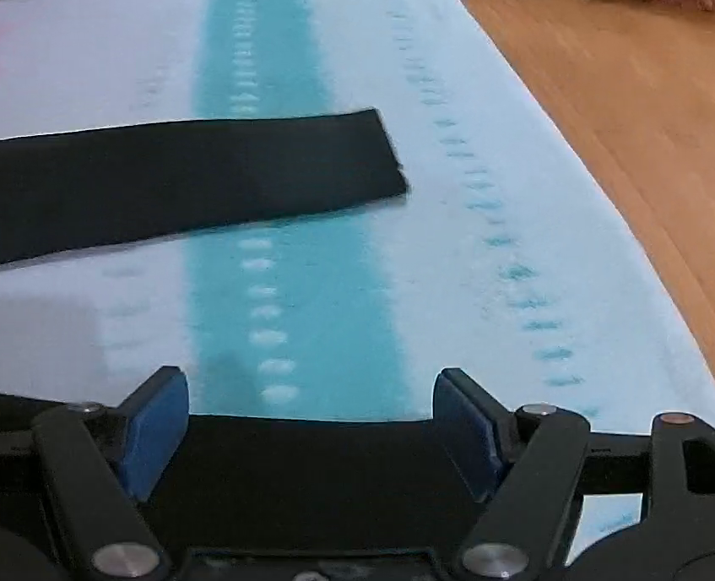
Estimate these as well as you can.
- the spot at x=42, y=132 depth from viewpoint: 42.0 cm.
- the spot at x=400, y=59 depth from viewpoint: 54.2 cm.
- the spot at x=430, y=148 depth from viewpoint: 46.2 cm.
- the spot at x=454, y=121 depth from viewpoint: 48.9 cm.
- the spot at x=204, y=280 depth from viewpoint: 35.6 cm.
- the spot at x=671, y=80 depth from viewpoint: 142.1 cm.
